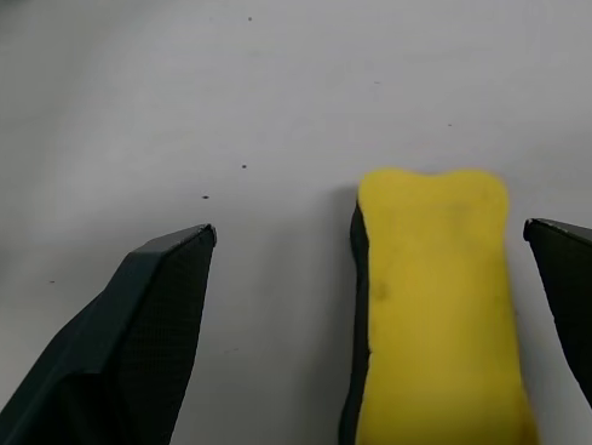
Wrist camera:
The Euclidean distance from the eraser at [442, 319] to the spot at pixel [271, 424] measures 2 in.
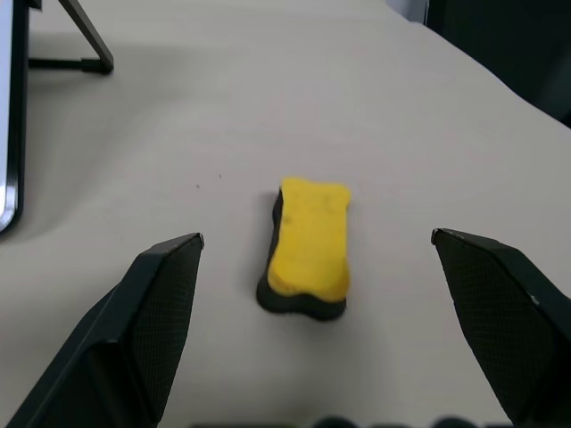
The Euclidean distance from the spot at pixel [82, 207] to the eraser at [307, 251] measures 4 in.
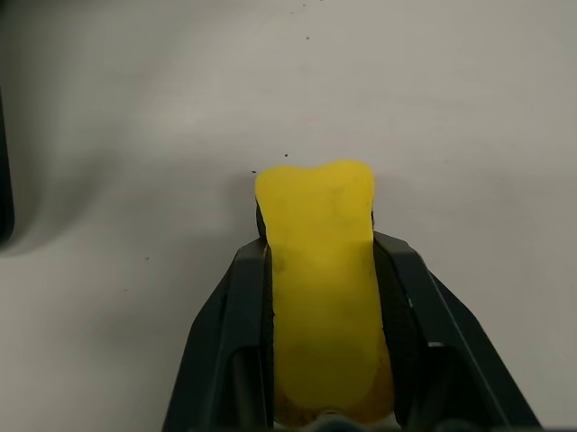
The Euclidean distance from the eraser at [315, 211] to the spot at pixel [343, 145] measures 2 in.
